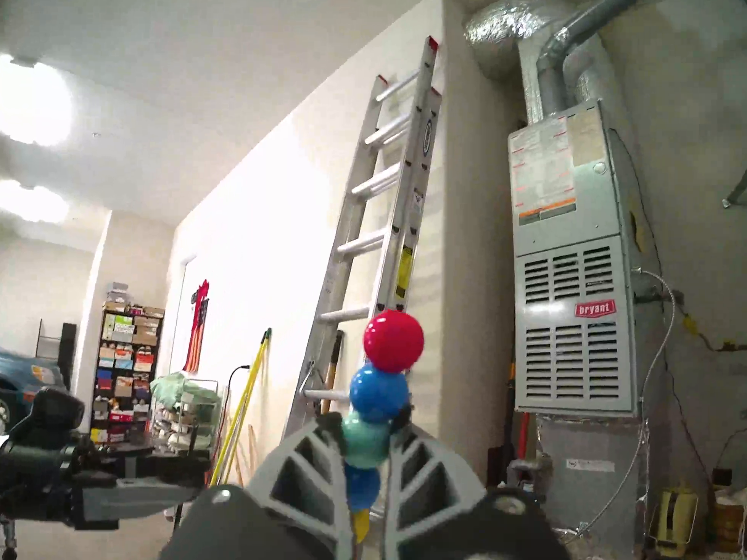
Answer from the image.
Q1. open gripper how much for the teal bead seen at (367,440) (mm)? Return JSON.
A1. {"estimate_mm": 12}

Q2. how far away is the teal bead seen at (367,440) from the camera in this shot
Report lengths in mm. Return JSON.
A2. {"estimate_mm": 103}

